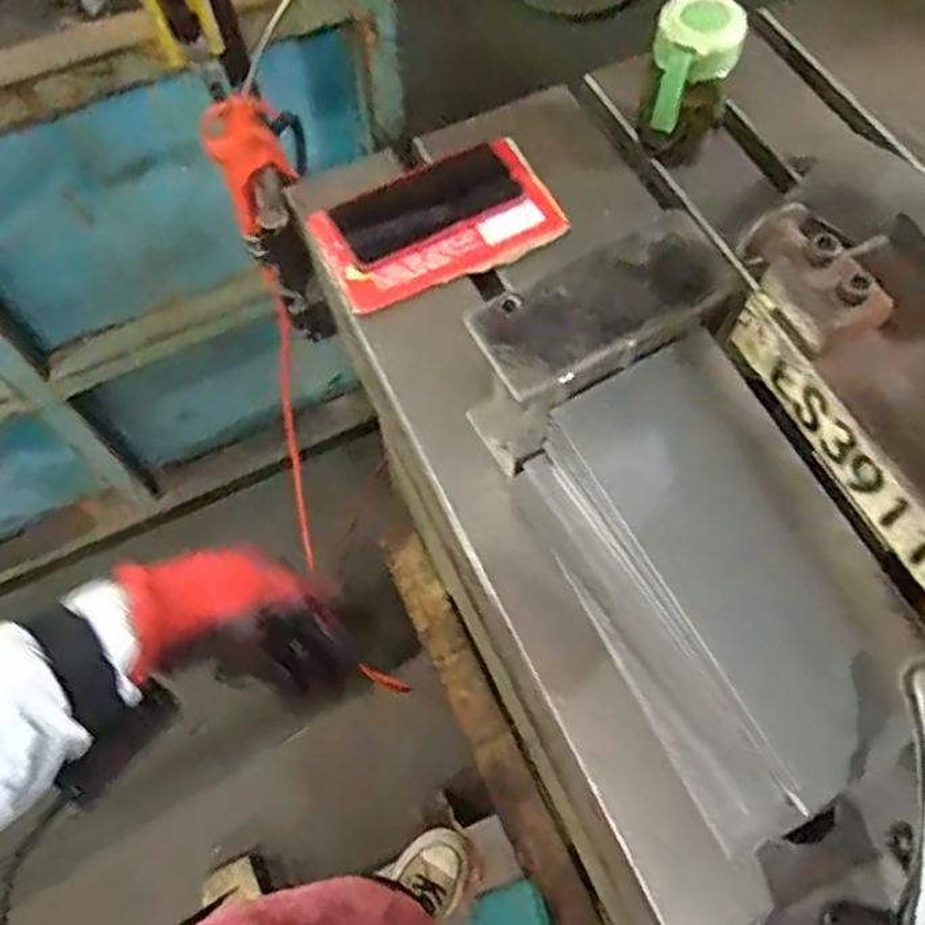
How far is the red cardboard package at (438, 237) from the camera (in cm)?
69.3
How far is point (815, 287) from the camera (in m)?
0.454
